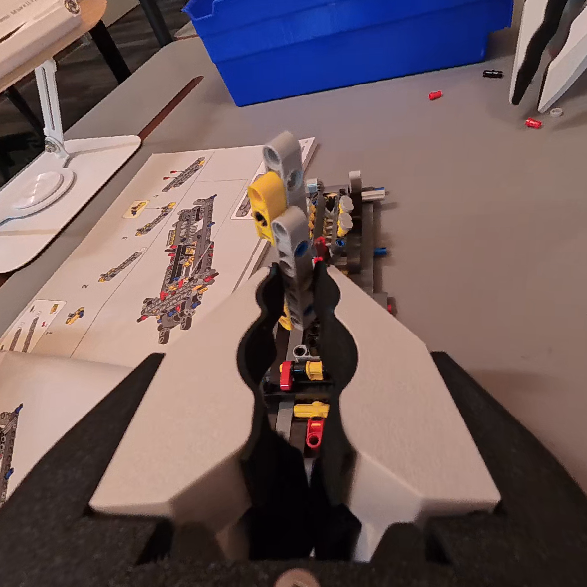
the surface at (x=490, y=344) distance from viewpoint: 0.204 m
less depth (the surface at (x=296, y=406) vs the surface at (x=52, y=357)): The surface at (x=296, y=406)
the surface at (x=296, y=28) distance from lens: 0.397 m
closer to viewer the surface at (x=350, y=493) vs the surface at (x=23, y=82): The surface at (x=350, y=493)
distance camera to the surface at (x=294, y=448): 0.188 m
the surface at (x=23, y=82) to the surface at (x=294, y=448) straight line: 3.589 m
